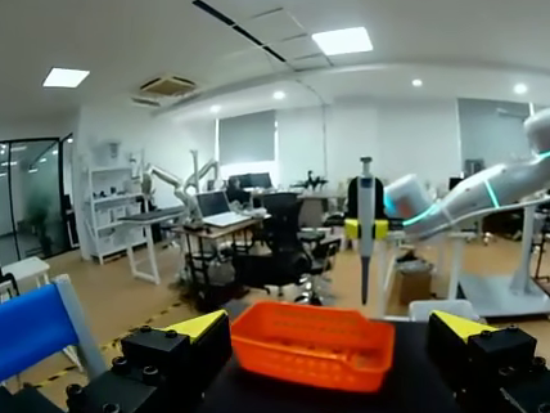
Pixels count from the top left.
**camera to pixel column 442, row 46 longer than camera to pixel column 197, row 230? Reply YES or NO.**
YES.

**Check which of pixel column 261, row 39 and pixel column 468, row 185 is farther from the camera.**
Pixel column 261, row 39.

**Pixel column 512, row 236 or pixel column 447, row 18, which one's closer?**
Pixel column 447, row 18.

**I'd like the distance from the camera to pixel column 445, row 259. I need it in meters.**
About 2.85 metres.

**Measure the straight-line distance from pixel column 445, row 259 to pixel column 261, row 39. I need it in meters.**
About 3.41 metres.

